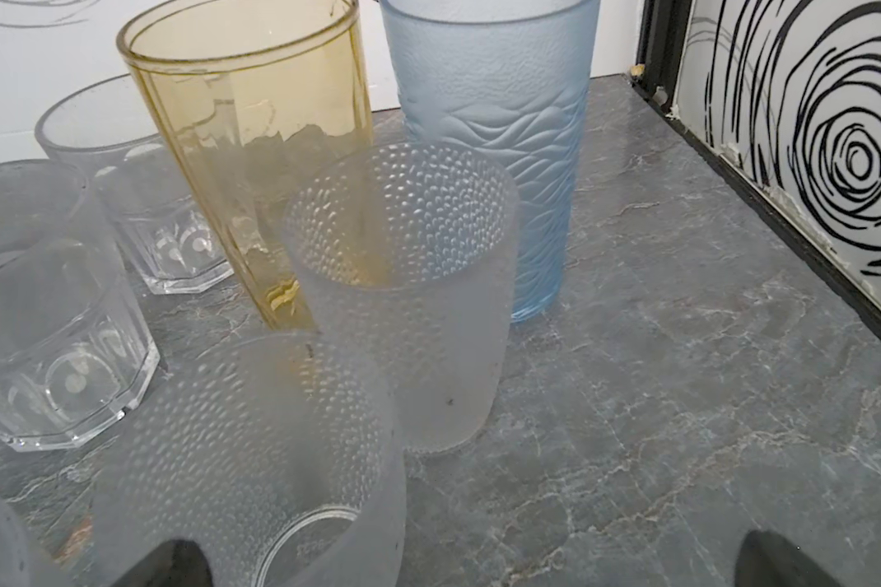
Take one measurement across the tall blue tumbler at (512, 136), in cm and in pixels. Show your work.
Physical size: about 6.8 cm
Edges: (405, 122), (578, 145)
Size in the image = sqrt((578 - 405)^2 + (145 - 122)^2) = 175 px
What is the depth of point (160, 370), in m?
0.27
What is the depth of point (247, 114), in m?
0.18
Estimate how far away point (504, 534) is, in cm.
19.8
